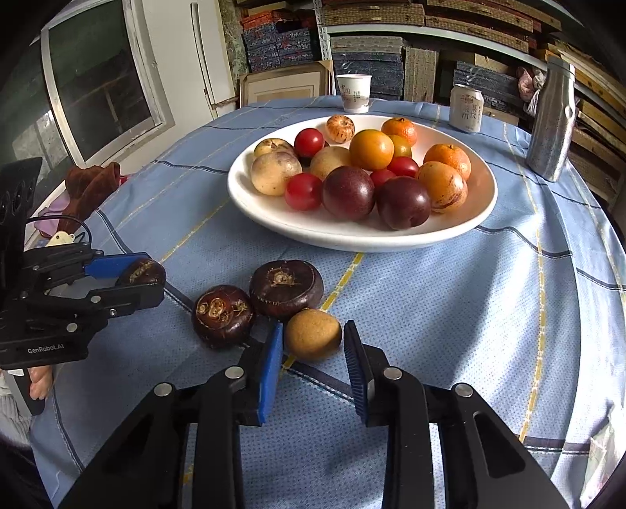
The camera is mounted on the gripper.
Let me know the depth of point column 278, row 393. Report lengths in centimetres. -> Around 11.2 centimetres
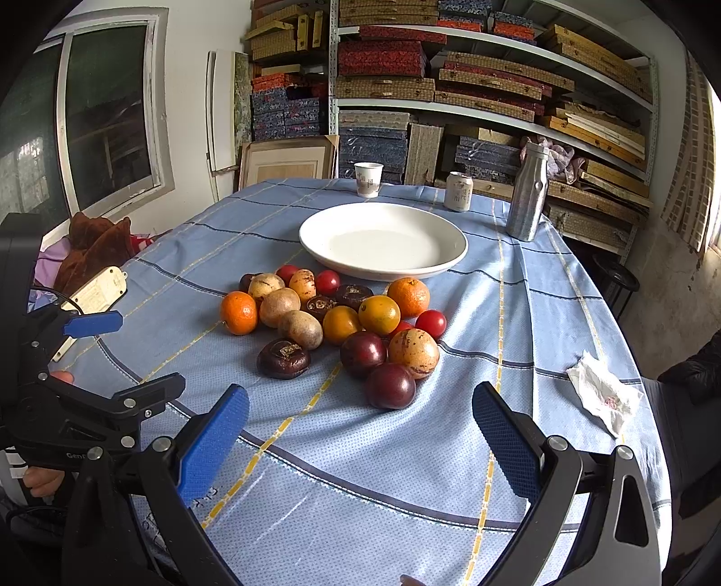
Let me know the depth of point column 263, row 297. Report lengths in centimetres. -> Around 28.2 centimetres
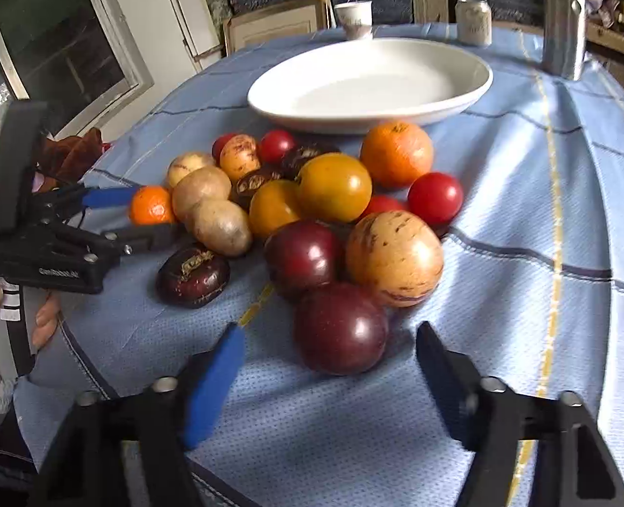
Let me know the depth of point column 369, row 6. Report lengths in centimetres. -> Around 40.5 centimetres
